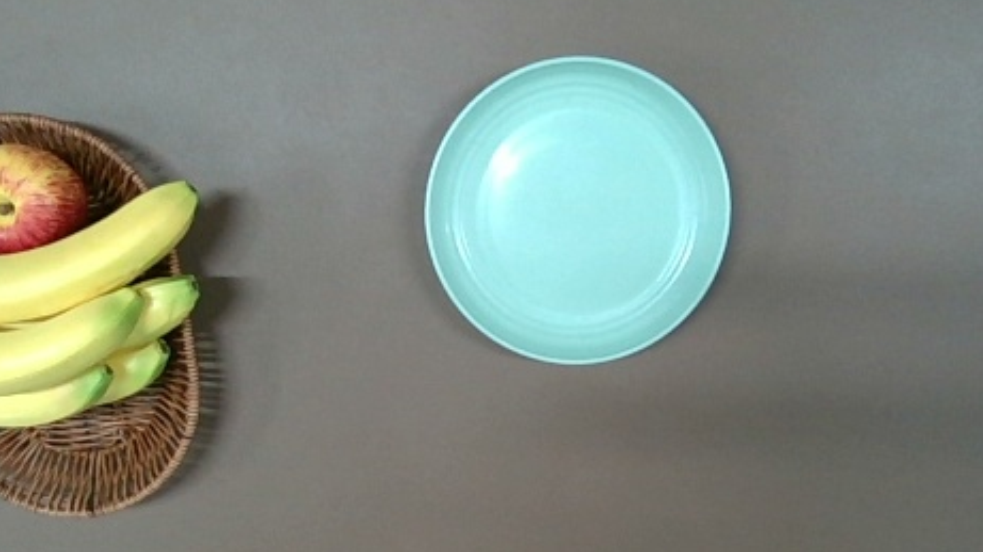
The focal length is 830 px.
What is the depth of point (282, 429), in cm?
60.4
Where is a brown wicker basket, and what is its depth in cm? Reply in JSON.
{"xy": [101, 459], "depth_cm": 60.3}
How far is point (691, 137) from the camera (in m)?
0.530
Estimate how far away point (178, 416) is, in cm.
57.8
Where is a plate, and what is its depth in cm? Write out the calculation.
Position in the image: (581, 182)
Edge pixels: (425, 209), (730, 209)
Span in pixels = 730 - 425 = 305 px
Physical span: about 19.8 cm
Depth = focal length * physical span / span in pixels = 830 * 19.8 / 305 = 53.9 cm
